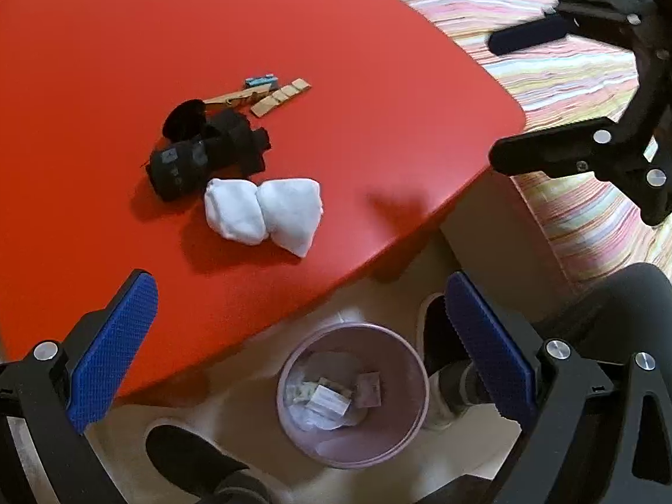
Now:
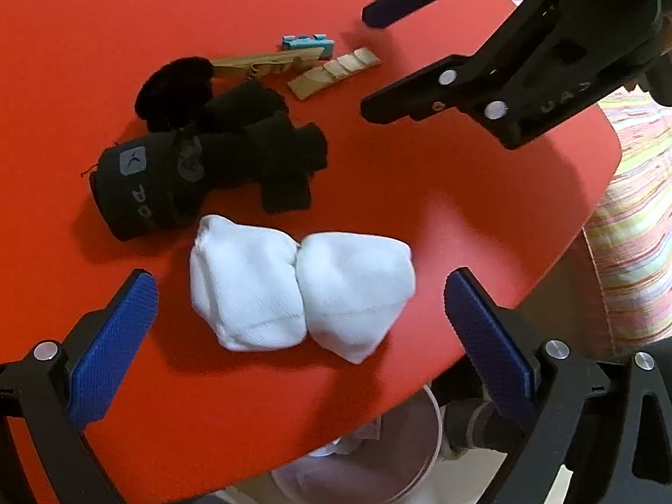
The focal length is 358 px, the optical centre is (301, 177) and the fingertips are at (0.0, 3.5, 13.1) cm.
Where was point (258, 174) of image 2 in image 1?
[236, 156]
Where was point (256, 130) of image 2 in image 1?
[233, 133]
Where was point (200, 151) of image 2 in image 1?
[204, 148]
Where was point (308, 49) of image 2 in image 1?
[261, 85]
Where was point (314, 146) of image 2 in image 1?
[263, 138]
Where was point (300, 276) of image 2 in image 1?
[258, 198]
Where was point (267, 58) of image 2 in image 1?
[236, 94]
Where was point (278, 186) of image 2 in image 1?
[245, 159]
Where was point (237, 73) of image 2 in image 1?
[219, 106]
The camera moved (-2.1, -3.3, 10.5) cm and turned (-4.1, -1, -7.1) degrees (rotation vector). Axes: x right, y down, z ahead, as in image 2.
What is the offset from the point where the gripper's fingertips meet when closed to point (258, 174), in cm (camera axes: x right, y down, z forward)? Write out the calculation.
In image 1: (236, 156)
Lens distortion: small
Without the rotation = (236, 156) rotated by (4.1, 1, 7.1) degrees = (247, 123)
Disparity in y = 123 - 174 = -51 px
Pixels from centre = 123 - 177 = -54 px
Depth = (focal length * move down - pixels from centre * move ahead) / disparity = (358 * (-3.3) - (-54) * 10.5) / (-51) = (-1181.4 - (-567)) / (-51) = -614.4 / (-51) = 12.0 cm
Right of the camera = (x - centre x) * depth / focal length = (258 - 301) * 12.0 / 358 = -1.4 cm
Down from the camera = (y - centre y) * depth / focal length = (174 - 177) * 12.0 / 358 = -0.1 cm
From the fingertips = (right, down, depth) - fingertips = (-1.4, -0.1, 12.0) - (0.0, 3.5, 13.1) = (-1.4, -3.6, -1.1) cm
If I closed now, would that point be between the fingertips? no
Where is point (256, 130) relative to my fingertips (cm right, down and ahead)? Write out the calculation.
In image 1: (233, 133)
Lens distortion: small
Without the rotation = (233, 133) rotated by (4.1, 1, 7.1) degrees = (246, 99)
Disparity in y = 99 - 130 = -31 px
Pixels from centre = 99 - 177 = -78 px
Depth = (focal length * move down - pixels from centre * move ahead) / disparity = (358 * (-3.3) - (-78) * 10.5) / (-31) = (-1181.4 - (-819)) / (-31) = -362.4 / (-31) = 11.7 cm
Right of the camera = (x - centre x) * depth / focal length = (256 - 301) * 11.7 / 358 = -1.5 cm
Down from the camera = (y - centre y) * depth / focal length = (130 - 177) * 11.7 / 358 = -1.5 cm
From the fingertips = (right, down, depth) - fingertips = (-1.5, -1.5, 11.7) - (0.0, 3.5, 13.1) = (-1.5, -5.0, -1.4) cm
If I closed now, would that point be between the fingertips? no
